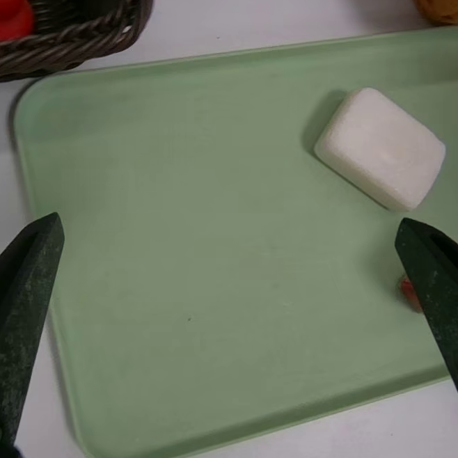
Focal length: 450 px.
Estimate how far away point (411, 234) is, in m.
0.12
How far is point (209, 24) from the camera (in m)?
0.34
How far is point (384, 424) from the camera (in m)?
0.33
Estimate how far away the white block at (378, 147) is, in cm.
33.0
